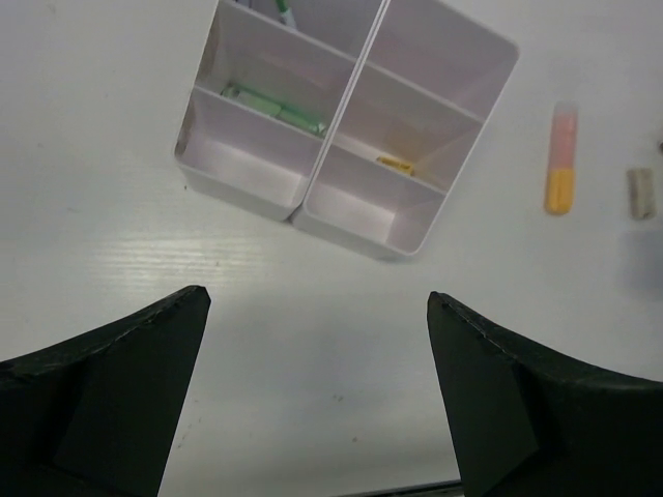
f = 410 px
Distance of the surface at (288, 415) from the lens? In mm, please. Approximately 344 mm
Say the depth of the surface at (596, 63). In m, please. Approximately 0.443 m
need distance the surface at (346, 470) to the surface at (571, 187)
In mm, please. Approximately 345 mm
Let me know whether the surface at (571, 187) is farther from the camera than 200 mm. Yep
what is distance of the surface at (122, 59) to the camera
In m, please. Approximately 0.339 m
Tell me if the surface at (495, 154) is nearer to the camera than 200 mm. Nope
